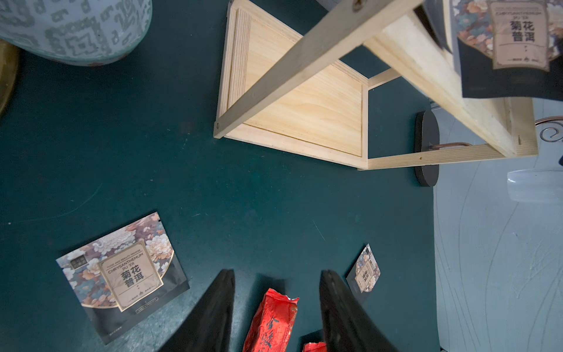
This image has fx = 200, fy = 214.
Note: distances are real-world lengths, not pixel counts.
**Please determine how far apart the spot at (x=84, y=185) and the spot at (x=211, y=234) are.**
approx. 128 mm

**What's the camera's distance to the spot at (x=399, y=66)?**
approx. 96 mm

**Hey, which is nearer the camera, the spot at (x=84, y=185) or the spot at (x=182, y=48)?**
the spot at (x=84, y=185)

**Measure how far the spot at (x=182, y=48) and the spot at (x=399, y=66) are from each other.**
approx. 241 mm

